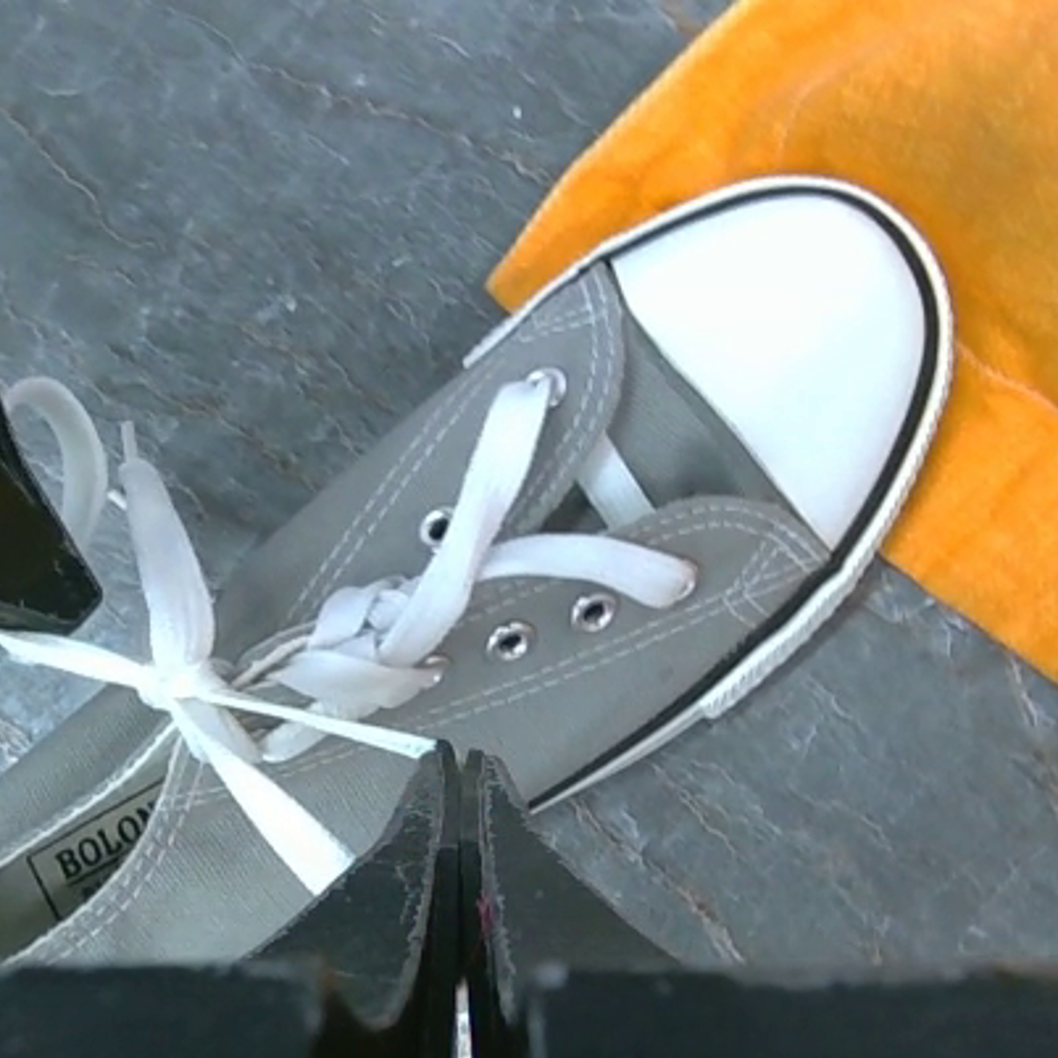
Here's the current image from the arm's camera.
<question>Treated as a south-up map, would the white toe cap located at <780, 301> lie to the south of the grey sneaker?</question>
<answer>Yes.</answer>
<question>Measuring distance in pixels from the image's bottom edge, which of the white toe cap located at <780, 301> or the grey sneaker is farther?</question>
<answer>The white toe cap.</answer>
